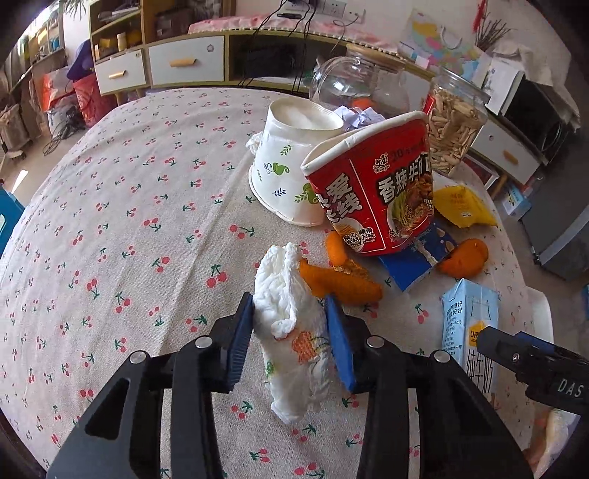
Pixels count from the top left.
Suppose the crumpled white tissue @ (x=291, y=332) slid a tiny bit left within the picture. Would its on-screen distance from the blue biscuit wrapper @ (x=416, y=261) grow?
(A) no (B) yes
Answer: (B)
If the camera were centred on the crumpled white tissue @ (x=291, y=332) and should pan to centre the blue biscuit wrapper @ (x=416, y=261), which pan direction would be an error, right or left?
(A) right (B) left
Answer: (B)
